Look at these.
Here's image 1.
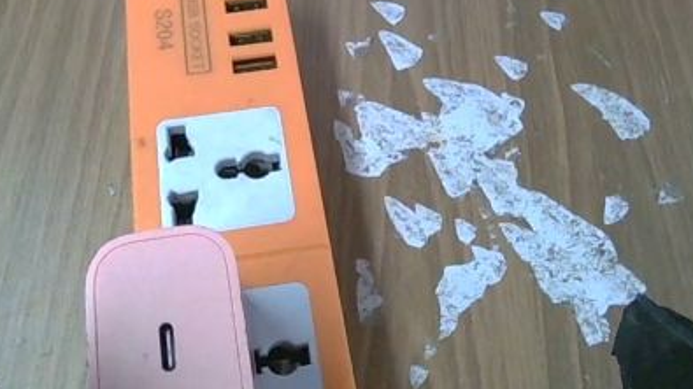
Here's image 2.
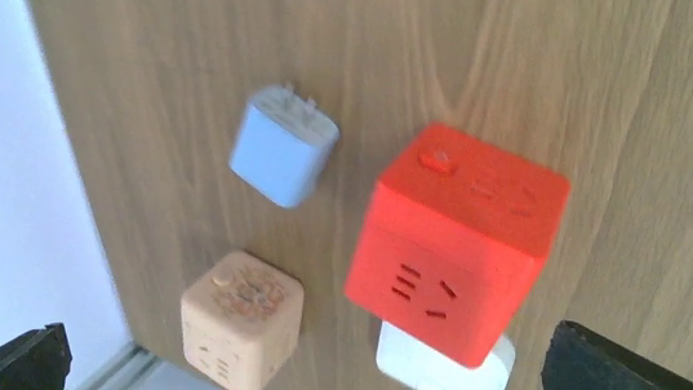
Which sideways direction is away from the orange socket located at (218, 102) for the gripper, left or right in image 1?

Right.

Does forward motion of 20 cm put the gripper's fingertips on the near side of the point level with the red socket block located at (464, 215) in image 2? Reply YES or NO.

NO.

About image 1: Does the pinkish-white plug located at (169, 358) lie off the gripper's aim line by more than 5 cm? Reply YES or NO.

NO.

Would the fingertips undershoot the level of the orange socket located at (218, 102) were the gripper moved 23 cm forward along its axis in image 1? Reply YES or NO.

NO.

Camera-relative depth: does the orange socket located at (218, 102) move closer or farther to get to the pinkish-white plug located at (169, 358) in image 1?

Closer.

